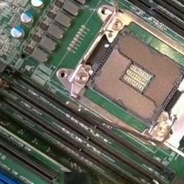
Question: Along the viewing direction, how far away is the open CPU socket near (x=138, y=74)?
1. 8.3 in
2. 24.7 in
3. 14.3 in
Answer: 1.

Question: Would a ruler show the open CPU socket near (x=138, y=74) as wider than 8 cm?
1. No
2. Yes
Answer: 1.

